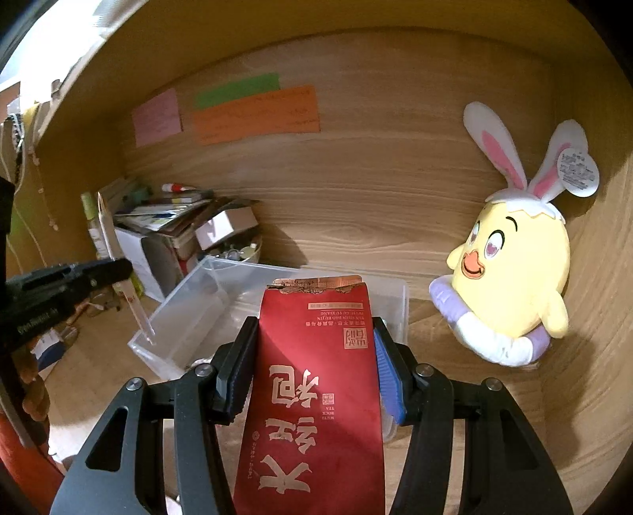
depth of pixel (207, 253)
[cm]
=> 35.3 cm
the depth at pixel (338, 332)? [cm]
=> 10.3 cm
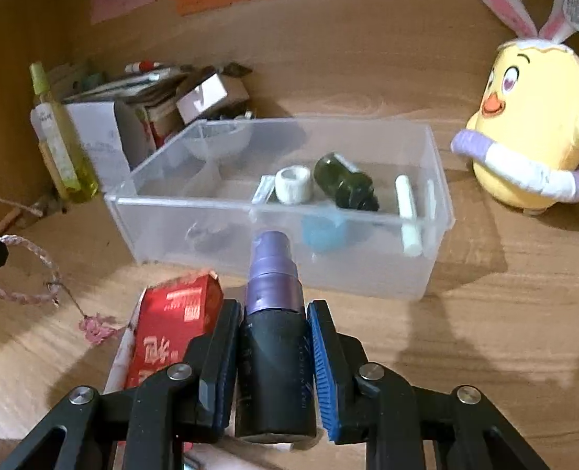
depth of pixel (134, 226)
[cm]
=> 25.0 cm
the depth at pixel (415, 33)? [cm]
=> 31.1 cm
